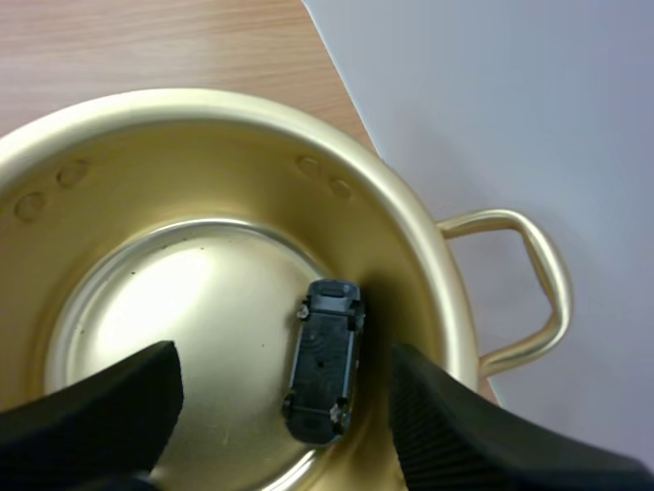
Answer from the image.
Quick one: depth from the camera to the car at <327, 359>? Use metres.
Estimated at 0.162 m.
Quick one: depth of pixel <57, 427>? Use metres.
Estimated at 0.067 m.
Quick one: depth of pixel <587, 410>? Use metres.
Estimated at 0.158 m.
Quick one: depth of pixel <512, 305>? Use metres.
Estimated at 0.177 m.
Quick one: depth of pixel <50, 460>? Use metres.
Estimated at 0.065 m.
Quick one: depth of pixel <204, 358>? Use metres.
Estimated at 0.169 m.
